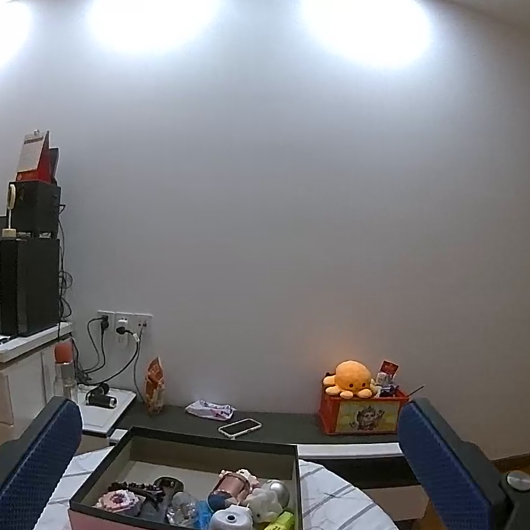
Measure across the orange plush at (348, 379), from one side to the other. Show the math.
Physical size ≈ 14.3 cm
Opposite edges: (348, 360), (349, 398)
Apparent size = √((349 - 348)² + (398 - 360)²) = 38 px
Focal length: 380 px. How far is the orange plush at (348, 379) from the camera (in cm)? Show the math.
Depth = focal length · physical size / apparent size = 380 · 14.3 / 38 = 143.0 cm
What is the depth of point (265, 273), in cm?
151.9
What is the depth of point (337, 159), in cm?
146.5
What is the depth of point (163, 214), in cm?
150.3
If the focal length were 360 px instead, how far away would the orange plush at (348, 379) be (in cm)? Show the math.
Depth = focal length · physical size / apparent size = 360 · 14.3 / 38 = 135.5 cm
